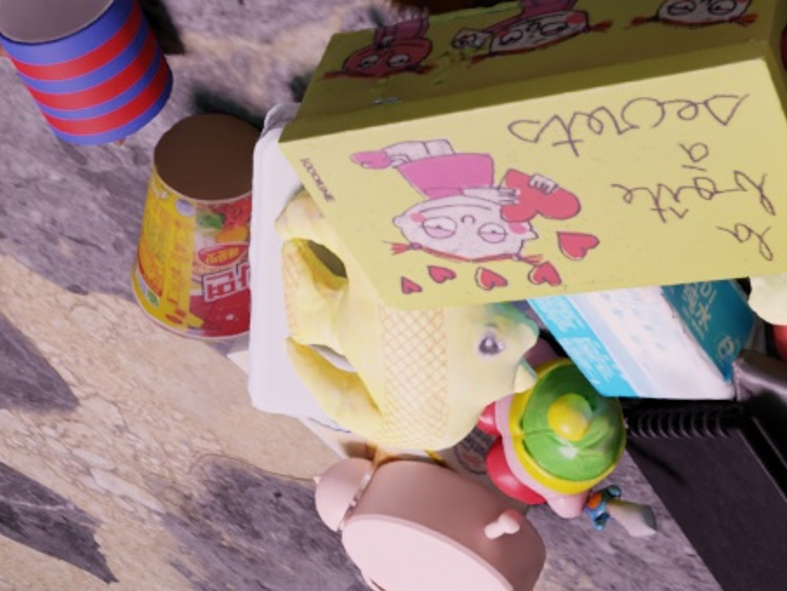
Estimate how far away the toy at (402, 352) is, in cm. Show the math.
Edges: (277, 232), (533, 371)
True size ≈ 15.6 cm
Size in pixels = sqrt((533 - 277)^2 + (371 - 232)^2) = 291 px
Focal length ≈ 1590 px
Depth = focal length * true size / size in pixels = 1590 * 15.6 / 291 = 85.2 cm
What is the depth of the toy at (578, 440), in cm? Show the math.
Edges: (494, 403), (655, 534)
True size ≈ 12.0 cm
Size in pixels = sqrt((655 - 494)^2 + (534 - 403)^2) = 208 px
Depth = focal length * true size / size in pixels = 1590 * 12.0 / 208 = 91.7 cm
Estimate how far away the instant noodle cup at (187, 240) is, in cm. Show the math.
Edges: (199, 114), (189, 337)
True size ≈ 13.3 cm
Size in pixels = sqrt((199 - 189)^2 + (337 - 114)^2) = 223 px
Depth = focal length * true size / size in pixels = 1590 * 13.3 / 223 = 94.8 cm
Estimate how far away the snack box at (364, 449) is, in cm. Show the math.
Edges: (225, 357), (546, 347)
True size ≈ 21.5 cm
Size in pixels = sqrt((546 - 225)^2 + (357 - 347)^2) = 321 px
Depth = focal length * true size / size in pixels = 1590 * 21.5 / 321 = 106.5 cm
